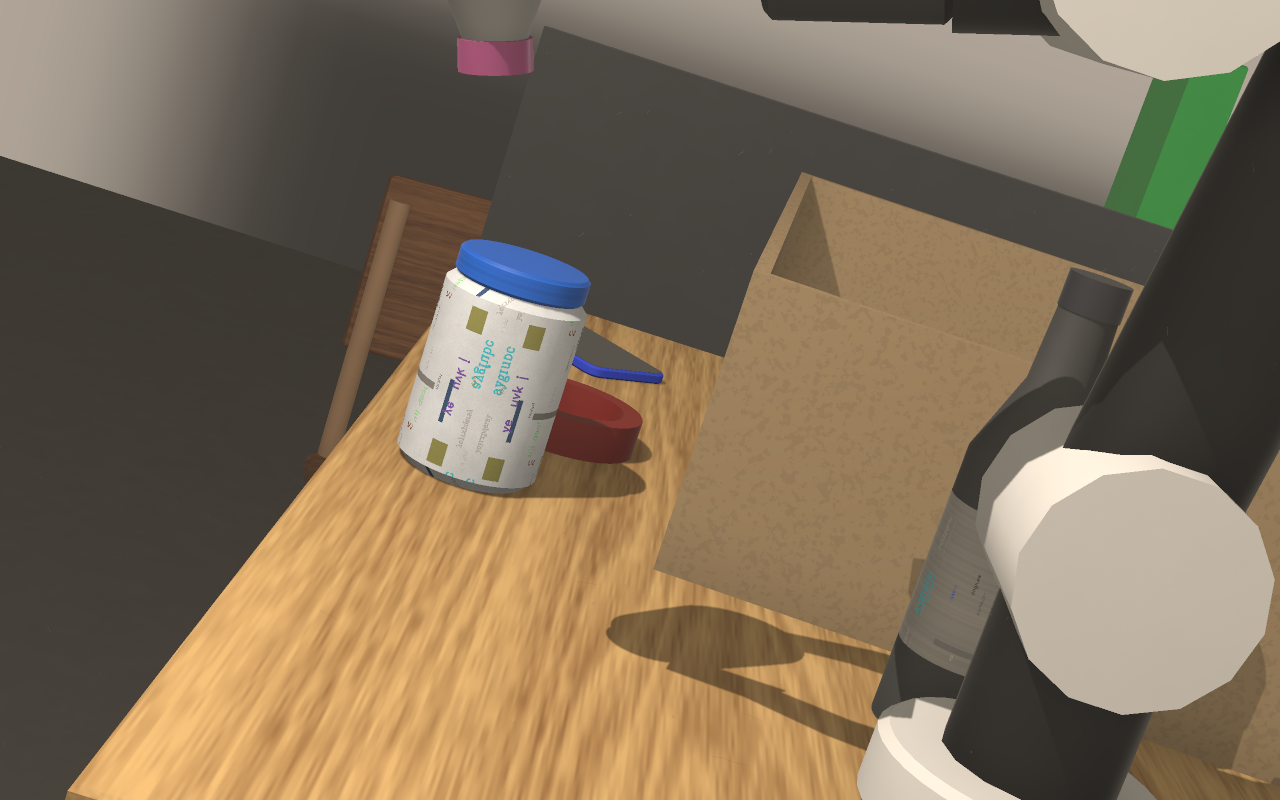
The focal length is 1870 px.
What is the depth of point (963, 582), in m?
0.860
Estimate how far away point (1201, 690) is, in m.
0.726
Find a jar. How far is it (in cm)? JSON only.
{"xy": [494, 367], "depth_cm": 100.9}
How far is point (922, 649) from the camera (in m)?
0.874
